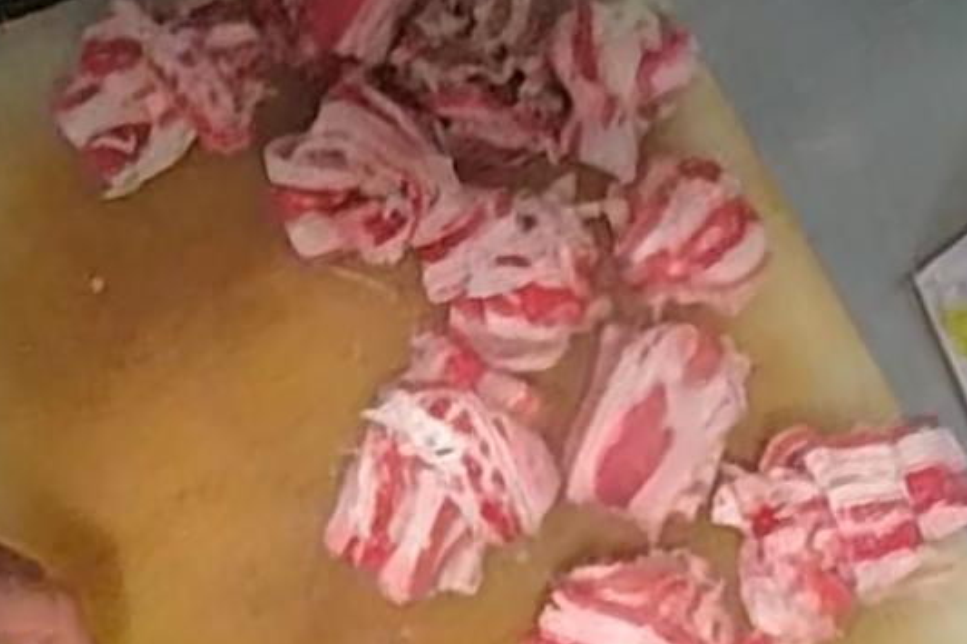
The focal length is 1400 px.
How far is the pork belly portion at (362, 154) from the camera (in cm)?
63.4
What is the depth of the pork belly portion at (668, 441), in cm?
58.8
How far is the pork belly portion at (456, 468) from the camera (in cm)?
59.0
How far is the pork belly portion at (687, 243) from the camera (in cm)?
61.6
